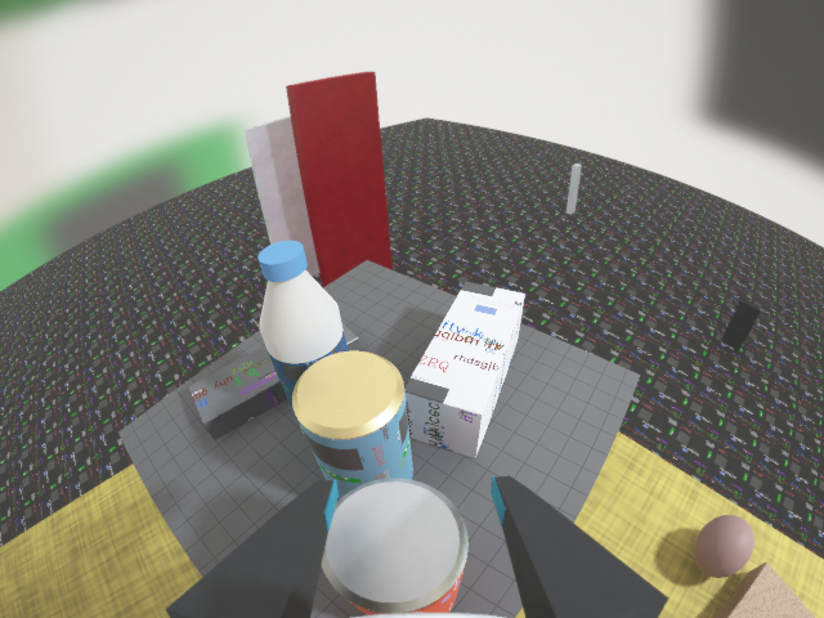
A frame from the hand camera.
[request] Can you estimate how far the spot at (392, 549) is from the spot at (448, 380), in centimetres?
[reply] 16.1 centimetres
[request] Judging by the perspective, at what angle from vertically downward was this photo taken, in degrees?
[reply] 52°
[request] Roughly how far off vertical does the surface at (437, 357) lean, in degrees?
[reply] 90°
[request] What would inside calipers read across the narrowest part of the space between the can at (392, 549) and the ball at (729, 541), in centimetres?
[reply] 17.9 centimetres
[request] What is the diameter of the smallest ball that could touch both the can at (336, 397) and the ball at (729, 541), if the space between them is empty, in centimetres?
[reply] 22.8 centimetres
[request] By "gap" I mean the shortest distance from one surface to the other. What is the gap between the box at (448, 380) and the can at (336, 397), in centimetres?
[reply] 1.9 centimetres
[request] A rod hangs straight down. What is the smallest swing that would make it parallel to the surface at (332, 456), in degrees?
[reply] 0°
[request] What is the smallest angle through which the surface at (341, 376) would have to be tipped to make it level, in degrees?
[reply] 0°
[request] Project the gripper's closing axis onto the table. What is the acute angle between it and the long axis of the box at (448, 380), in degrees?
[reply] 65°
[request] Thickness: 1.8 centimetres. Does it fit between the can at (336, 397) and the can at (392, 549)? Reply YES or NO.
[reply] YES
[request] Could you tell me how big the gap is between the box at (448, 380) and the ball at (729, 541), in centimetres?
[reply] 19.6 centimetres
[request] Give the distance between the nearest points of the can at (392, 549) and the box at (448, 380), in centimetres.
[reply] 8.8 centimetres
